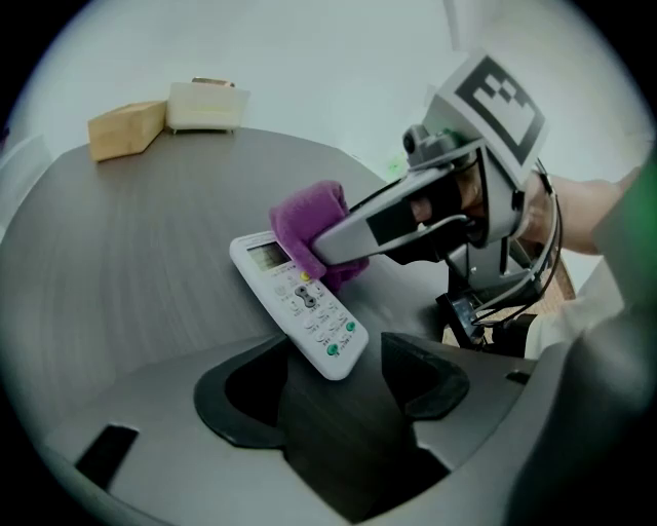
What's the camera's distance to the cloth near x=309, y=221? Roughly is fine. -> Approx. 12 centimeters.
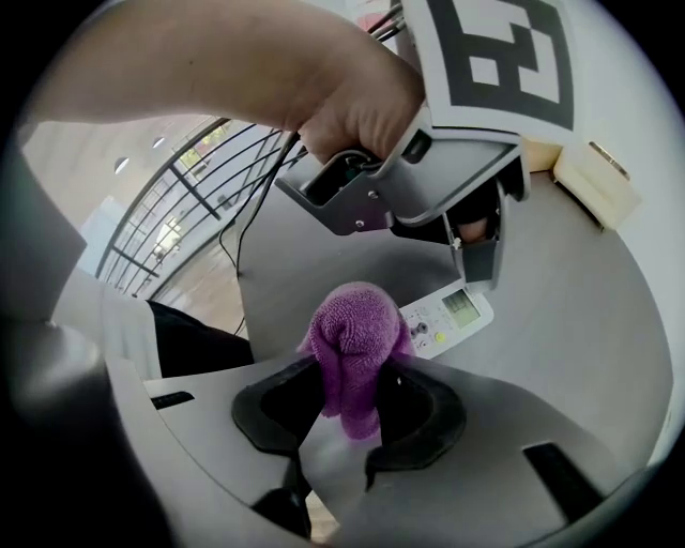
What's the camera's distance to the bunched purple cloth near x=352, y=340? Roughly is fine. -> Approx. 7 centimeters.
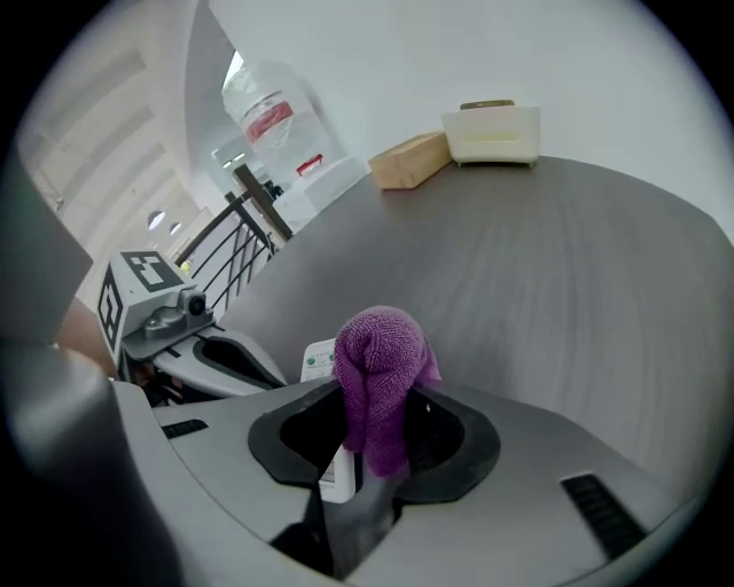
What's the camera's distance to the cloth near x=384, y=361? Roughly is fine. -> Approx. 8 centimeters.
